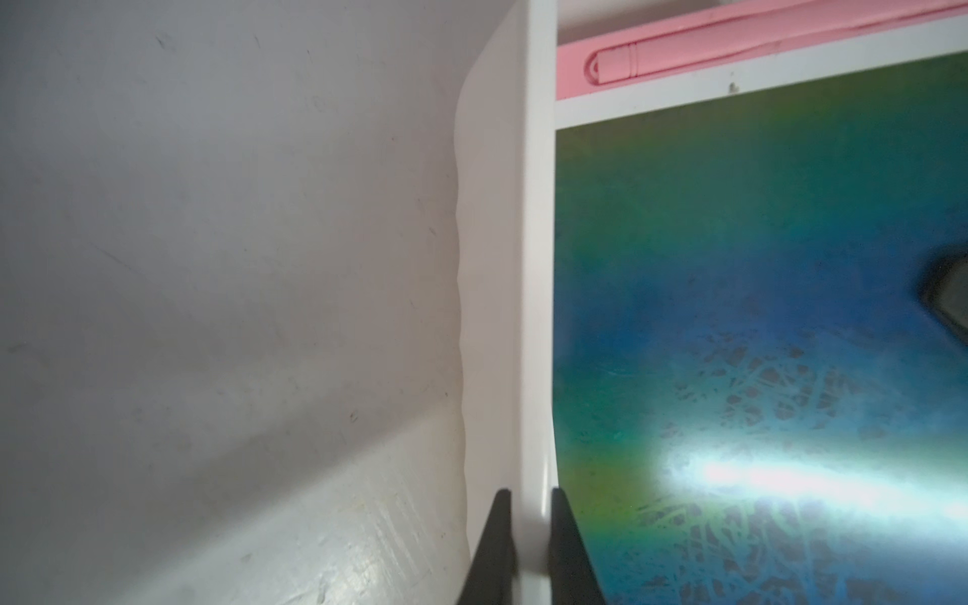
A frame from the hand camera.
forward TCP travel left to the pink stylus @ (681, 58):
66 millimetres.
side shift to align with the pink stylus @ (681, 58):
Right by 56 millimetres.
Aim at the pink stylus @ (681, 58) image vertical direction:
Up.
